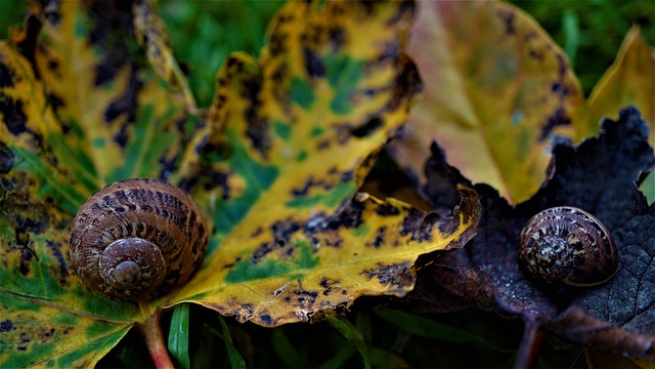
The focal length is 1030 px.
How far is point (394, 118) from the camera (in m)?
0.277
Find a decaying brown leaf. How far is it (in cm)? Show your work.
Pixel: (501, 228)
Endpoints: (401, 303), (653, 209)
Apparent size = sqrt((653 - 401)^2 + (303 - 209)^2) = 269 px
Actual size: about 6.4 cm
Distance from the camera = focal length * actual size / apparent size = 1030 * 6.4 / 269 = 24.5 cm
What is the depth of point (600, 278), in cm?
23.8
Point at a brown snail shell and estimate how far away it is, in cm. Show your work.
Pixel: (137, 239)
Endpoints: (71, 255), (206, 223)
Apparent size = sqrt((206 - 71)^2 + (255 - 223)^2) = 139 px
Actual size: about 3.3 cm
Distance from the camera = focal length * actual size / apparent size = 1030 * 3.3 / 139 = 24.5 cm
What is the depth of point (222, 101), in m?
0.278
